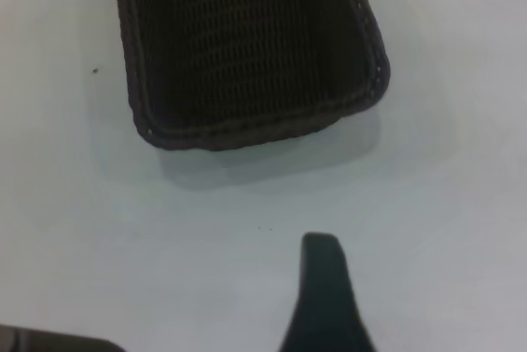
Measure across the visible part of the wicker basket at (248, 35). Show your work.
True size ~ 19.6 cm
Edges: (120, 33), (366, 0)
Size in the image = sqrt((366 - 120)**2 + (33 - 0)**2) = 248 px
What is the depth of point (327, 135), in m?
0.51
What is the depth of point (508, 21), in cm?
54.5
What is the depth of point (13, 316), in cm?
46.6
